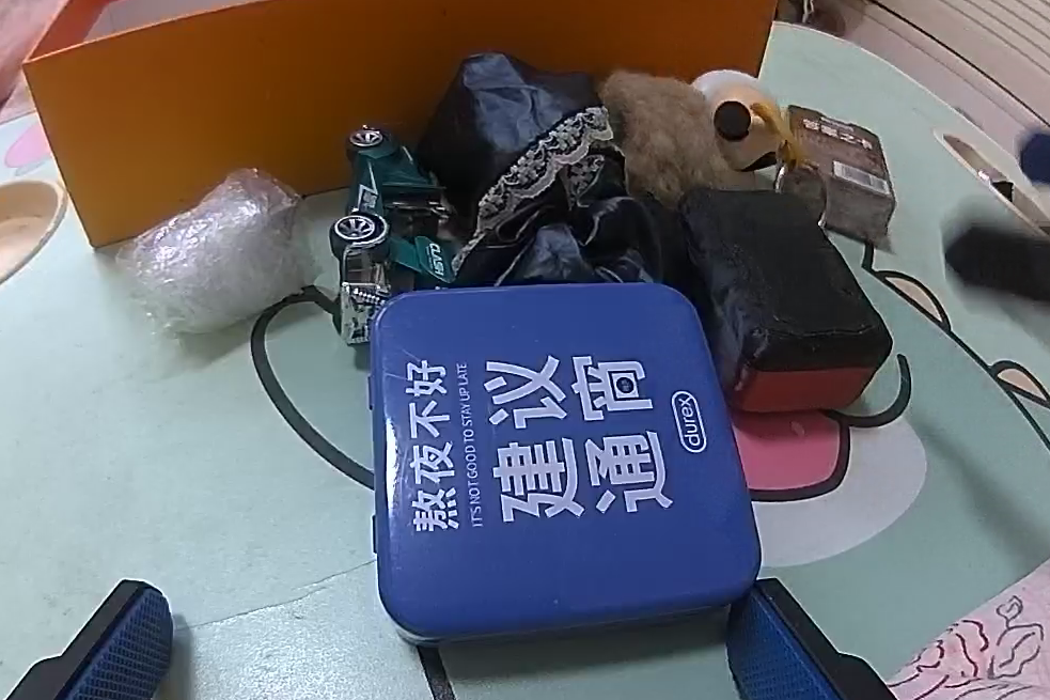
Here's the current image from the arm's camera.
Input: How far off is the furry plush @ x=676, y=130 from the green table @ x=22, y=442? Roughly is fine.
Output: 18 cm
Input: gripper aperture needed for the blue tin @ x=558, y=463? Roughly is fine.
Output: 6 cm
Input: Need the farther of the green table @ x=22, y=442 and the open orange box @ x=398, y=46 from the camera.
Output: the open orange box
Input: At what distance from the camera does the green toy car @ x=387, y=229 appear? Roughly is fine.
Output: 15 cm
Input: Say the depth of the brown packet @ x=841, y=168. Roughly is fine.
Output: 18 cm
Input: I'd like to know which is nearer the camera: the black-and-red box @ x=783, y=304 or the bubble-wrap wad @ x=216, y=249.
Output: the black-and-red box
